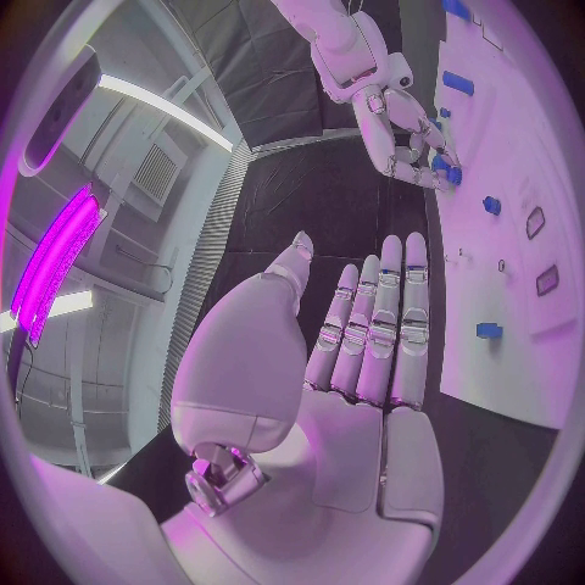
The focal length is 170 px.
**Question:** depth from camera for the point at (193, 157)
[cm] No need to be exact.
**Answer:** 179 cm

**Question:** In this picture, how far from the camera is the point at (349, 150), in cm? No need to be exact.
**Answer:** 86 cm

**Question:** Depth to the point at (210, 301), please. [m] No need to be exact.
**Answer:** 1.02 m

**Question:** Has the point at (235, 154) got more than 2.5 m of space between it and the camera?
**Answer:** nope

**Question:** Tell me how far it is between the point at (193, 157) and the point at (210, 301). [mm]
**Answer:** 2004 mm

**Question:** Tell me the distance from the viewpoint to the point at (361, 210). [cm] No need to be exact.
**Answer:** 75 cm

